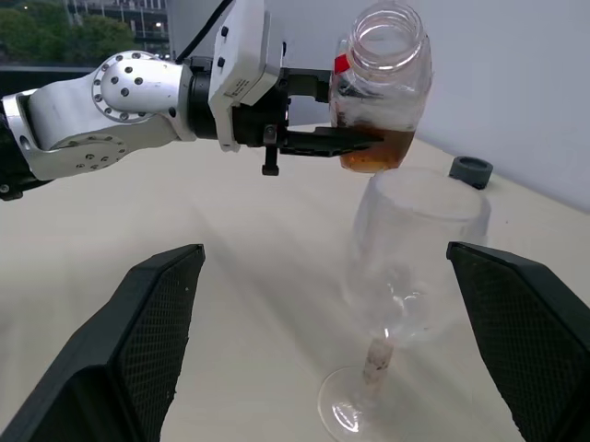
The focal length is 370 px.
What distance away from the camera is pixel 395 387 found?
0.285m

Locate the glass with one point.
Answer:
(415, 267)

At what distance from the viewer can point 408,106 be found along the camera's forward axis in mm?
251

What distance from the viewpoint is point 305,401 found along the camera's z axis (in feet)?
0.887

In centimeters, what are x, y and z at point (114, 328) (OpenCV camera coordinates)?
(-3.0, 1.9, 6.3)

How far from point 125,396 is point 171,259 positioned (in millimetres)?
32

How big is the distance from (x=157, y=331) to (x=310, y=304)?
29.7 centimetres

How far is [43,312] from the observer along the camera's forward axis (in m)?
0.322

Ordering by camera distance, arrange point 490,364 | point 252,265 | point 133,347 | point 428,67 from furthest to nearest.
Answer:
point 252,265 → point 428,67 → point 490,364 → point 133,347

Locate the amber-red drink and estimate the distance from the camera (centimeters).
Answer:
(373, 150), 28.4 centimeters

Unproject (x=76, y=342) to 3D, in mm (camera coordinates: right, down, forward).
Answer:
(-36, 21, 61)

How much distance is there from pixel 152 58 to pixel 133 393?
26.6 centimetres

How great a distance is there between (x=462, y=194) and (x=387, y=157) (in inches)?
4.26

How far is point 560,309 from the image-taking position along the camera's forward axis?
0.065 metres

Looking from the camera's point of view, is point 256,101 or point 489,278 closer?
point 489,278

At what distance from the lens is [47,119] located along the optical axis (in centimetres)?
25.5

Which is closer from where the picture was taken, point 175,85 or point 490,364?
point 490,364

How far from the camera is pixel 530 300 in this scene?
7.0cm

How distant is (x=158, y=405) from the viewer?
0.070 meters
